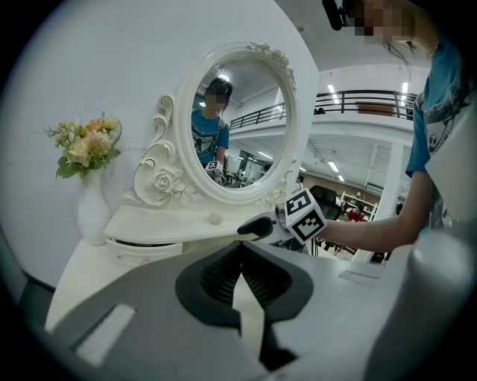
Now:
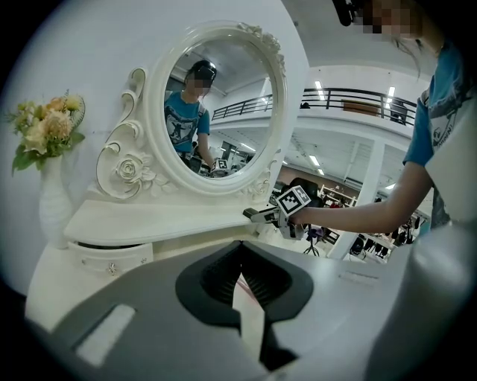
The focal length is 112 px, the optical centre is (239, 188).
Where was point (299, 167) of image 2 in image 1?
[319, 173]
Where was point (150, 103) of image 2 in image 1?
[180, 126]
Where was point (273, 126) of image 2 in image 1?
[287, 137]
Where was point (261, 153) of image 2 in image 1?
[278, 164]
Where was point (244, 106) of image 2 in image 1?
[259, 115]
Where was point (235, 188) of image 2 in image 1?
[253, 197]
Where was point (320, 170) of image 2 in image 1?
[340, 176]
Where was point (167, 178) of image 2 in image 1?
[195, 189]
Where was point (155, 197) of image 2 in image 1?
[184, 205]
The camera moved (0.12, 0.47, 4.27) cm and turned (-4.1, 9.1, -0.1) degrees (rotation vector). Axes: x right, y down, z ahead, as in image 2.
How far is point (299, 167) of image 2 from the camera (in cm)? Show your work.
Match in image 1: (319, 173)
Lens distortion: too large to triangulate
Estimated depth ≈ 429.1 cm
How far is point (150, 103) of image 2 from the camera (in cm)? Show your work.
Match in image 1: (180, 126)
Lens distortion: too large to triangulate
Estimated depth ≈ 17.4 cm
